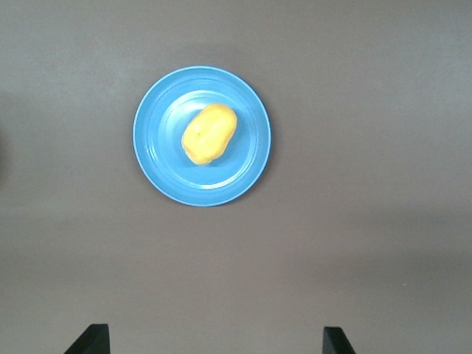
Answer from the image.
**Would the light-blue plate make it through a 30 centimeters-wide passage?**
yep

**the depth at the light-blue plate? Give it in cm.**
52.4

